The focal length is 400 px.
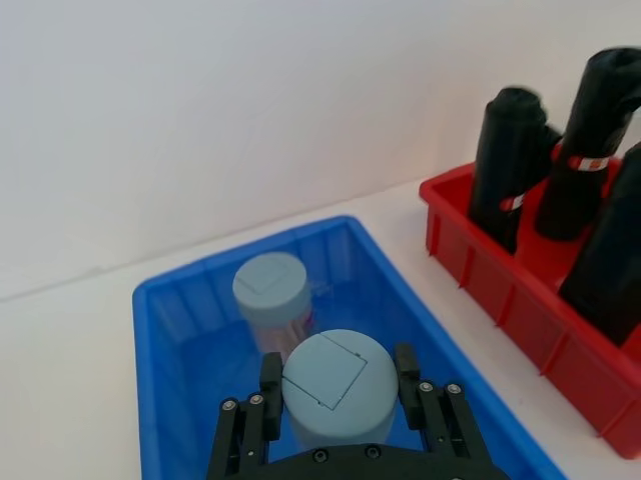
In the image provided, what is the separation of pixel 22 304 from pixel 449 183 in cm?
40.8

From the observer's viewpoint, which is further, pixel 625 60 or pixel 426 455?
pixel 625 60

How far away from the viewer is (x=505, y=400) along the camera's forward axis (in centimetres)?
26.7

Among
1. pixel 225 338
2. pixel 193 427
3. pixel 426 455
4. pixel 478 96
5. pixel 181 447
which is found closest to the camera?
pixel 426 455

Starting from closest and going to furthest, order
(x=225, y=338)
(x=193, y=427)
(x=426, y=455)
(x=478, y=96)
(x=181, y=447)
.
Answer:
(x=426, y=455)
(x=181, y=447)
(x=193, y=427)
(x=225, y=338)
(x=478, y=96)

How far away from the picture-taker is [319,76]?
35.5 cm

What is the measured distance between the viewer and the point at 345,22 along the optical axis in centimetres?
33.5

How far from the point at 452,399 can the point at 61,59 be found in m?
0.327

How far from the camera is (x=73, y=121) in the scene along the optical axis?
30.3 centimetres

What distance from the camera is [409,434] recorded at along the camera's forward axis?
251mm

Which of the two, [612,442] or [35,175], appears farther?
[35,175]

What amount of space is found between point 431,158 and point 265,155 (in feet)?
0.661

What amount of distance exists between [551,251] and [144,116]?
0.375 meters

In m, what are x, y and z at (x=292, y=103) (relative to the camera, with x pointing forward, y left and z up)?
(0.361, 0.027, 0.120)

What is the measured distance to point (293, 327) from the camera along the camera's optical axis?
0.826 feet

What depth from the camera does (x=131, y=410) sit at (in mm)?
286

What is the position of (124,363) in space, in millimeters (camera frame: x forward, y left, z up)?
(315, 159, -104)

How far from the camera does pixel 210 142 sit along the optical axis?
0.354 metres

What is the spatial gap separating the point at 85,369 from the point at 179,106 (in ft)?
0.741

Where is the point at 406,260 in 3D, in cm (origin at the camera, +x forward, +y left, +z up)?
(37.5, -8.0, -2.5)

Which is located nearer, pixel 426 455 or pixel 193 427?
pixel 426 455

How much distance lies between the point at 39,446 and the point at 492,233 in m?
0.358

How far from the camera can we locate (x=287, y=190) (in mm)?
418
